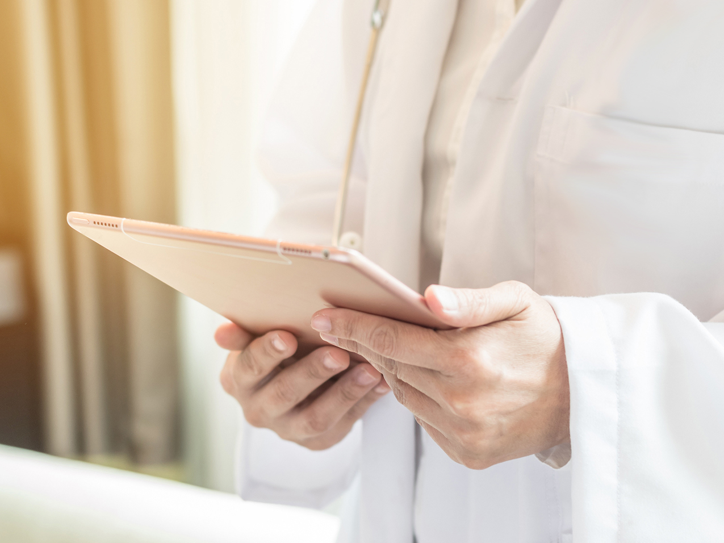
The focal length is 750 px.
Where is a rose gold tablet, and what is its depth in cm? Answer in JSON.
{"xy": [258, 275], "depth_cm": 43.2}
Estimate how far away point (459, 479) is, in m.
0.614
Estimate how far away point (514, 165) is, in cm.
55.5
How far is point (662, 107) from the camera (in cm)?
49.3
